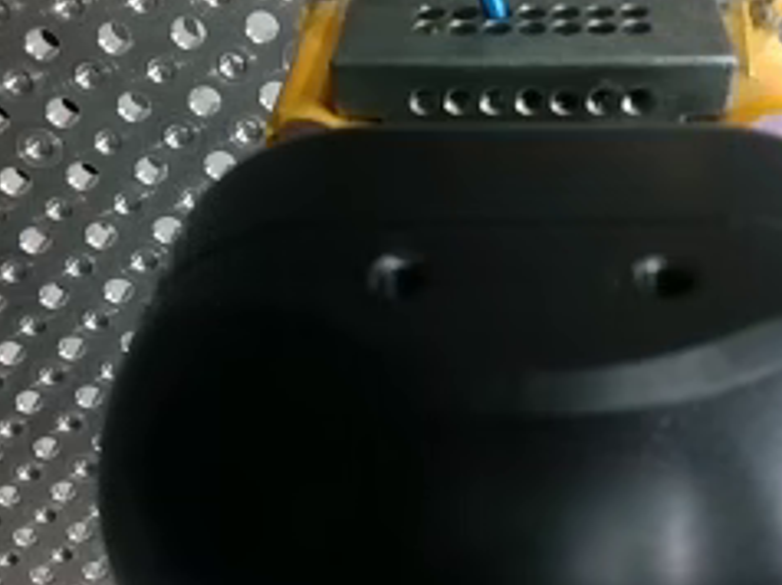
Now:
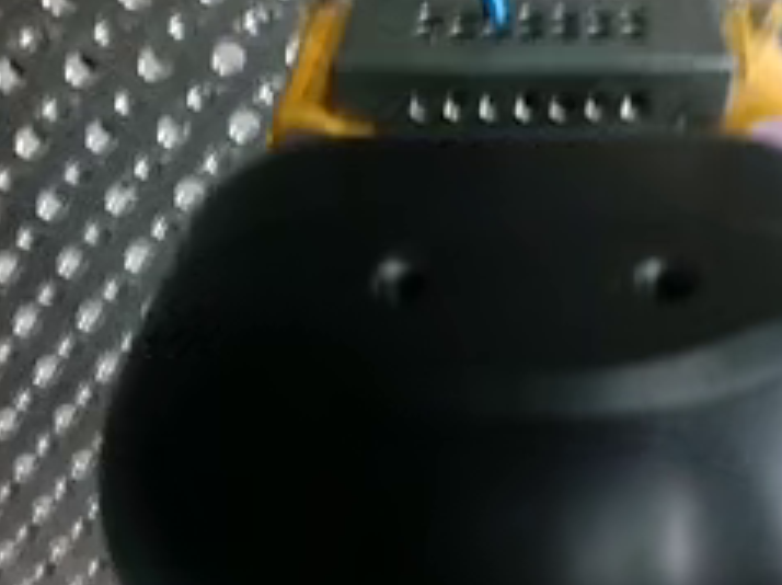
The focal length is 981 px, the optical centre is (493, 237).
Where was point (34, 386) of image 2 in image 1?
[0, 358]
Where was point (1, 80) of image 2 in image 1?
out of view
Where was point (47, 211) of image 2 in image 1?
[11, 184]
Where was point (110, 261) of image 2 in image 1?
[74, 233]
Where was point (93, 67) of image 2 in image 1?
[54, 38]
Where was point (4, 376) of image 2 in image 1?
out of view
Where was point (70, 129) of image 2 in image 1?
[32, 101]
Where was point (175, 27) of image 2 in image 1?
out of view
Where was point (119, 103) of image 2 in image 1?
[81, 75]
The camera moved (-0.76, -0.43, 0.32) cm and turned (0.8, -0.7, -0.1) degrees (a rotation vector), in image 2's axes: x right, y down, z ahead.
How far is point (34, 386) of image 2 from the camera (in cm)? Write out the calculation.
In image 1: (0, 358)
Lens distortion: small
Corrected for the turn = (0, 358) rotated by (-0.8, 0.7, 0.1) degrees = (14, 370)
Disparity in x = 14 − 34 = -20 px
Pixels from centre = 14 − 493 = -479 px
Depth = (focal length × move right − pixels from centre × move ahead) ÷ disparity = (981 × (-0.76) − (-479) × 0.32) ÷ (-20) = (-745.56 − (-153.28)) ÷ (-20) = -592.28 ÷ (-20) = 29.6 cm
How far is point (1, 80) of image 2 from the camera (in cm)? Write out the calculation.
In image 1: out of view, so can't triangulate
Estimated depth ≈ 26.3 cm
